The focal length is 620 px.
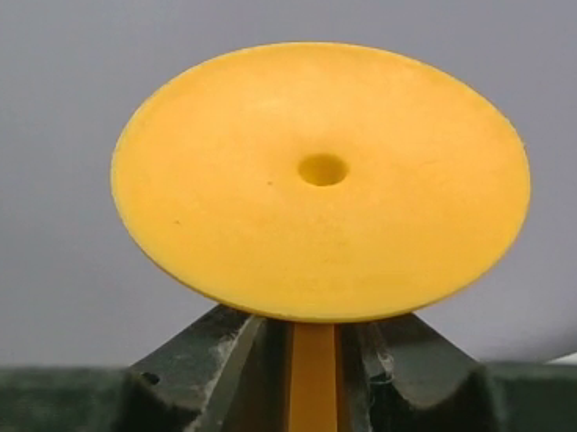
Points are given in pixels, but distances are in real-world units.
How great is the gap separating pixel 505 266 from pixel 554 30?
0.288 meters

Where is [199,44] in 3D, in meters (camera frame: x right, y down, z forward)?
(-0.077, -0.150, 0.536)

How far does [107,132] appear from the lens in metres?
0.546

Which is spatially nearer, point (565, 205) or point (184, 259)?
point (184, 259)

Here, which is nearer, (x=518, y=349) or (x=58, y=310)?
(x=58, y=310)

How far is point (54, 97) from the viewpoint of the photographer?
1.712 ft

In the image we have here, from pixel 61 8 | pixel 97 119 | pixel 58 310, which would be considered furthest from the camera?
pixel 58 310

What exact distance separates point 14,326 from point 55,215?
0.120 m

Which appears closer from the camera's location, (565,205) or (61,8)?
(61,8)

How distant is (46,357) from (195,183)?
58.1 cm

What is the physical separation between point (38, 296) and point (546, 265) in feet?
1.941

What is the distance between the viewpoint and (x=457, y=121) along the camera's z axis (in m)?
0.115

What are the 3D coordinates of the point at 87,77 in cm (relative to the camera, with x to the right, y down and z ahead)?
(-16.8, -11.7, 52.2)

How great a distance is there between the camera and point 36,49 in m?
0.502

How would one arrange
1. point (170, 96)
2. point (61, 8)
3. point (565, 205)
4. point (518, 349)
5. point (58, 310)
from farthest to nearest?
point (518, 349), point (565, 205), point (58, 310), point (61, 8), point (170, 96)

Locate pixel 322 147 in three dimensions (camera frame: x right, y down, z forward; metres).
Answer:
(0.006, -0.012, 0.111)

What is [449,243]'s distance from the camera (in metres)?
0.093

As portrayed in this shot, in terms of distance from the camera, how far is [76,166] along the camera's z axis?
1.809ft

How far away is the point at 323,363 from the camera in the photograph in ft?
0.343

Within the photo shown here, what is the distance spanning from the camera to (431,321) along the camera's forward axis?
0.753 meters

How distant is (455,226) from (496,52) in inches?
23.00

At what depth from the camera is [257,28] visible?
1.785 feet

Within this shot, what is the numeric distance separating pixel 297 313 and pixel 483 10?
591mm
